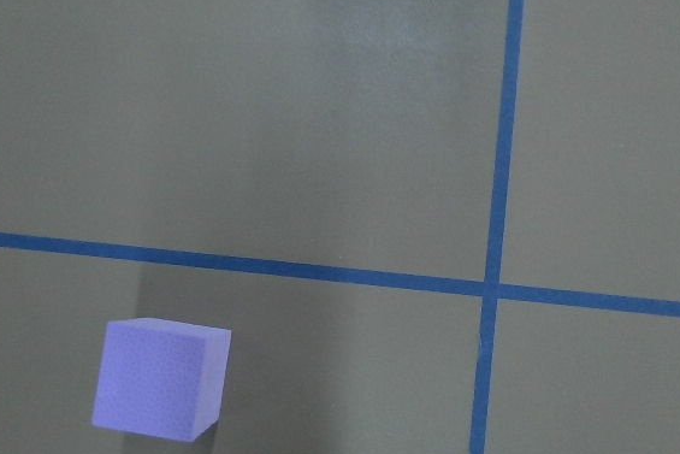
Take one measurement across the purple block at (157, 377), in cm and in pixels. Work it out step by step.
True size ≈ 7.5 cm
Edges: (101, 369), (221, 387)
Size in the image = √((221 - 101)² + (387 - 369)²) = 121 px
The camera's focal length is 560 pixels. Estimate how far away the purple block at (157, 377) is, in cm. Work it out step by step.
Distance = focal length · true size / size in the image = 560 · 7.5 / 121 = 34.7 cm
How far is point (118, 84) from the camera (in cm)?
39.3
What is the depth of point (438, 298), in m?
0.38
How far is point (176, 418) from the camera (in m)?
0.32
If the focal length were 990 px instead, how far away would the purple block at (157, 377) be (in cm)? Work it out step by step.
Distance = focal length · true size / size in the image = 990 · 7.5 / 121 = 61.4 cm
